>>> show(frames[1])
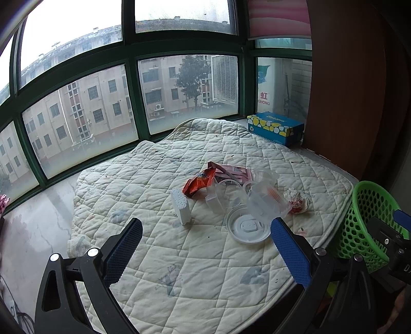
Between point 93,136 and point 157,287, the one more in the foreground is point 157,287.
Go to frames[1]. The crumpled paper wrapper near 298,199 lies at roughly 30.0 cm from the camera.
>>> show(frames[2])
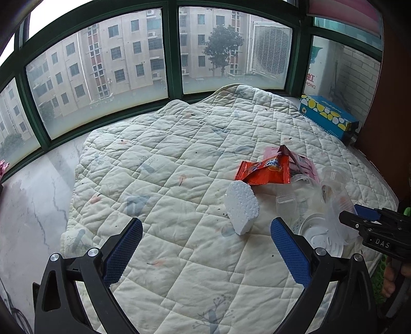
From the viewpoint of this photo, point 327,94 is 72.2 cm away.
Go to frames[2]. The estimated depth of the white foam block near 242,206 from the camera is 18.2 cm.
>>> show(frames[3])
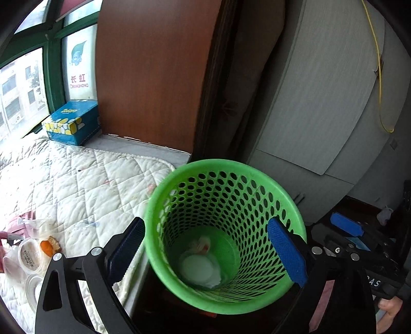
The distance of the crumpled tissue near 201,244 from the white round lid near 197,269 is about 7.7 cm.
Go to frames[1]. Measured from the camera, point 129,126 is 64.9 cm away.
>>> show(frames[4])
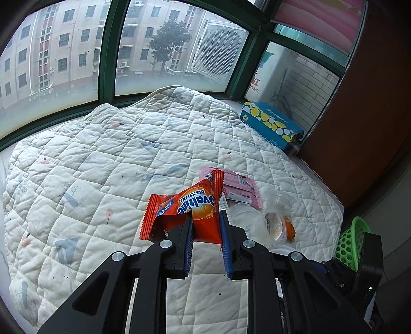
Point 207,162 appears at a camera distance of 35.4 cm.
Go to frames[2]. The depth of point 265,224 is 22.5 cm.
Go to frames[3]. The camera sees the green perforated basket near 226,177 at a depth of 33.0 cm.
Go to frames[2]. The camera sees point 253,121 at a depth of 44.9 cm.
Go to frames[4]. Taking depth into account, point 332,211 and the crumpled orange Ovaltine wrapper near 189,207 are 48.9 cm apart.
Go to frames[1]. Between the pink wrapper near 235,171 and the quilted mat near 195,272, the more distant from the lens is the pink wrapper.
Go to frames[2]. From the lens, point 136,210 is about 24.4 cm away.
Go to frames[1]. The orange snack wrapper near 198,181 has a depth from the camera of 34.8 cm.
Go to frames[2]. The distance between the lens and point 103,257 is 6.2 cm.
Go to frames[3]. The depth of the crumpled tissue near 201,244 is 39.8 cm.
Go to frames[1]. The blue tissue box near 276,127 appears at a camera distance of 55.9 cm.
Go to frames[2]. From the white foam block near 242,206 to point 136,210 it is 17.3 cm.
